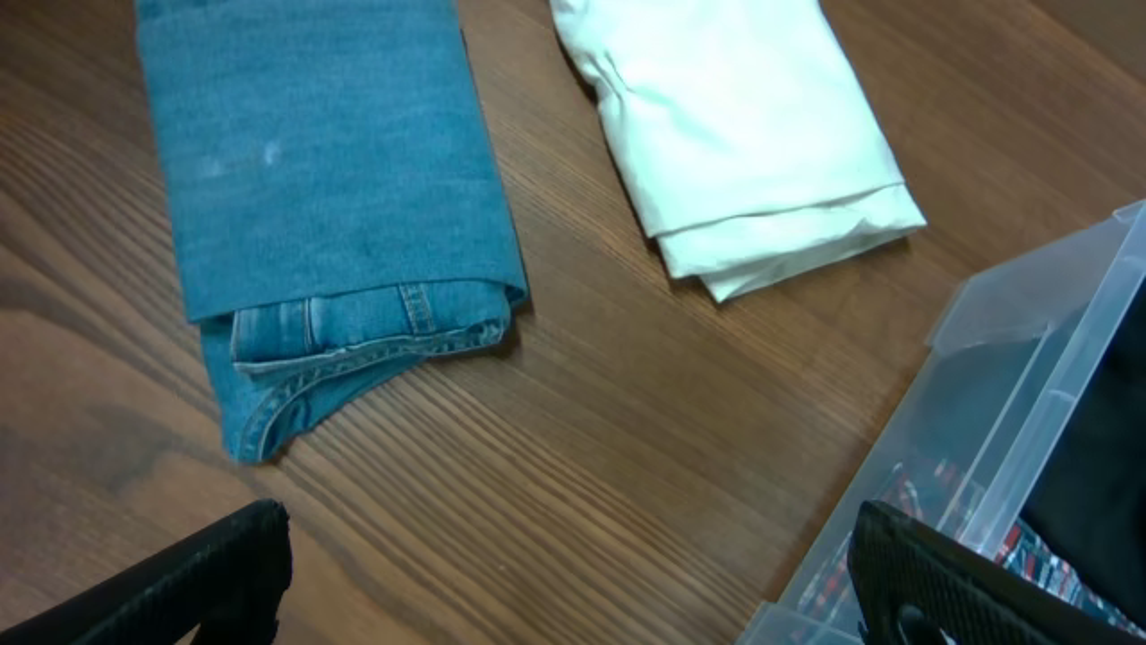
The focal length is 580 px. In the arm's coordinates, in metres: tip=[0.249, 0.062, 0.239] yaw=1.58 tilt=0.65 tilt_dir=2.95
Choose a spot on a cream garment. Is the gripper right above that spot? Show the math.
Cream garment: pixel (761, 176)
Going straight down, the gripper lands at: (505, 456)
Error right in the picture ~ 0.146 m
Error up in the picture ~ 0.168 m
Picture right, in the arm's axes = (cos(yaw), sin(yaw)) = (cos(1.58), sin(1.58)) = (-0.009, 1.000)
Picture up, in the arm's axes = (-sin(yaw), cos(yaw)) = (-1.000, -0.009)
Move = error right * picture right + error up * picture up = 0.146 * (-0.009, 1.000) + 0.168 * (-1.000, -0.009) = (-0.169, 0.144) m
Goal = tip + move = (0.249, 0.062) + (-0.169, 0.144) = (0.080, 0.206) m
Length of the move = sqrt((-0.169)**2 + 0.144**2) = 0.222 m
Lined up (within 0.02 m)? 0.222 >= 0.02, so no
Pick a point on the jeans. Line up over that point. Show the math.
Jeans: pixel (351, 275)
Going straight down, the gripper lands at: (505, 456)
Error right in the picture ~ -0.084 m
Error up in the picture ~ 0.092 m
Picture right, in the arm's axes = (cos(yaw), sin(yaw)) = (cos(1.58), sin(1.58)) = (-0.009, 1.000)
Picture up, in the arm's axes = (-sin(yaw), cos(yaw)) = (-1.000, -0.009)
Move = error right * picture right + error up * picture up = -0.084 * (-0.009, 1.000) + 0.092 * (-1.000, -0.009) = (-0.091, -0.085) m
Goal = tip + move = (0.249, 0.062) + (-0.091, -0.085) = (0.158, -0.023) m
Length of the move = sqrt((-0.091)**2 + (-0.085)**2) = 0.125 m
Lined up already (within 0.02 m)? 0.125 >= 0.02, so no
